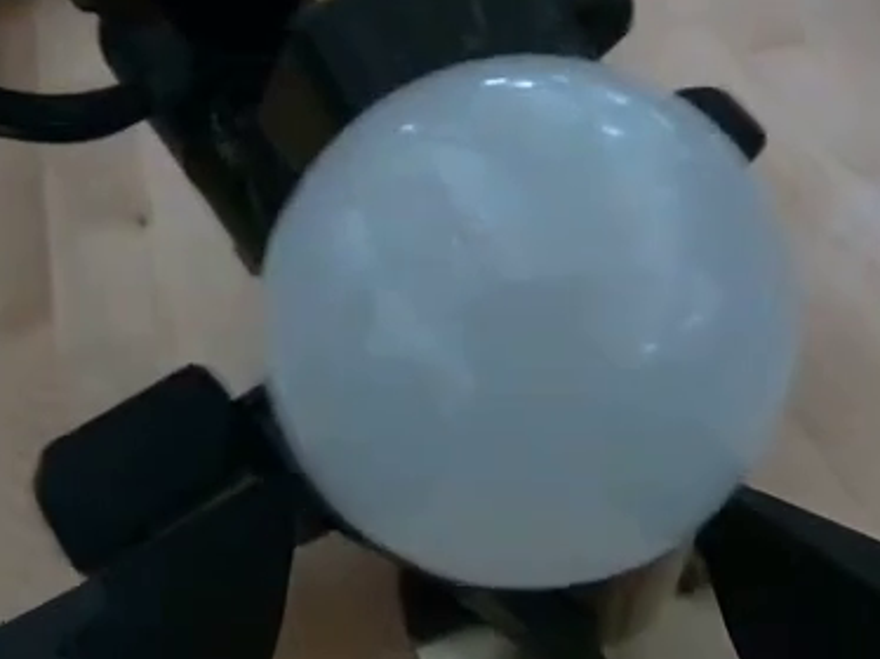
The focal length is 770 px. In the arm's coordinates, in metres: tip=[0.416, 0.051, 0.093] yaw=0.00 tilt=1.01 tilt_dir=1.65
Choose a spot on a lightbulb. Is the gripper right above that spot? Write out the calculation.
Lightbulb: at (530, 288)
Where the gripper would land: (513, 634)
Error right in the picture ≈ 0.005 m
Error up in the picture ≈ 0.005 m
Picture right, in the arm's axes = (cos(yaw), sin(yaw)) = (cos(0.00), sin(0.00)) = (1.000, 0.000)
Picture up, in the arm's axes = (-sin(yaw), cos(yaw)) = (0.000, 1.000)
Move = error right × picture right + error up × picture up = 0.005 × (1.000, 0.000) + 0.005 × (0.000, 1.000) = (0.005, 0.005) m
Goal = tip + move = (0.416, 0.051) + (0.005, 0.005) = (0.421, 0.056) m
Length of the move = √(0.005² + 0.005²) = 0.007 m
Lined up (within 0.02 m)? 0.007 < 0.02, so yes
